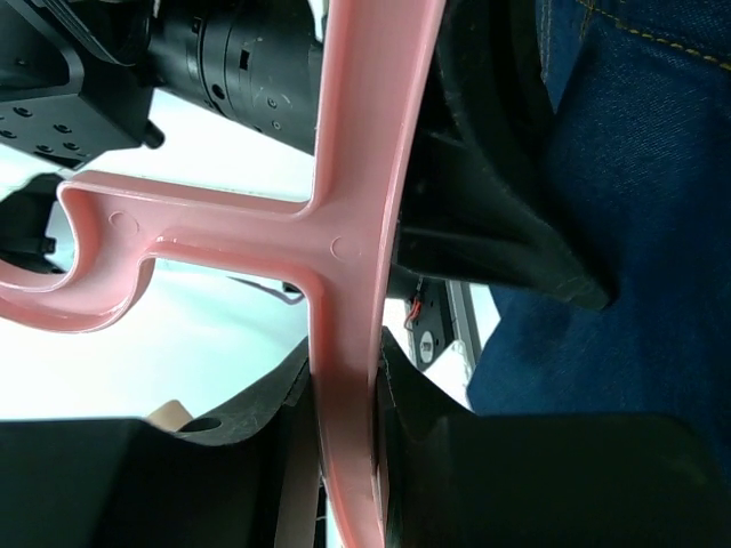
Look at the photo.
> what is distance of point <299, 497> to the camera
85 mm.
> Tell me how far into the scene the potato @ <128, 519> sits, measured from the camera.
Not in frame.
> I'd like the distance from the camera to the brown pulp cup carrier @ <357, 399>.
Not in frame.
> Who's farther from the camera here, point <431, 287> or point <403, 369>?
Point <431, 287>.
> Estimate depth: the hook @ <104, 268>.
112 mm.
